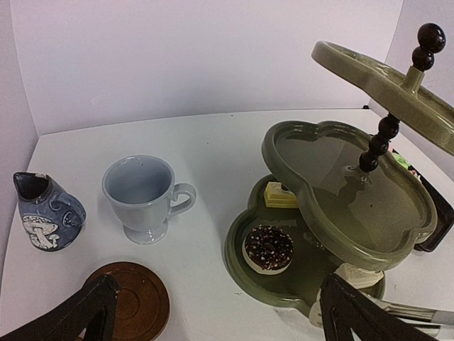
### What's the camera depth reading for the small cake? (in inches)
11.7 inches

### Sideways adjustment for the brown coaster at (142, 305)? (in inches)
3.5 inches to the left

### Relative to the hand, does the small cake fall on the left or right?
right

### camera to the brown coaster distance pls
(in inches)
9.3 inches

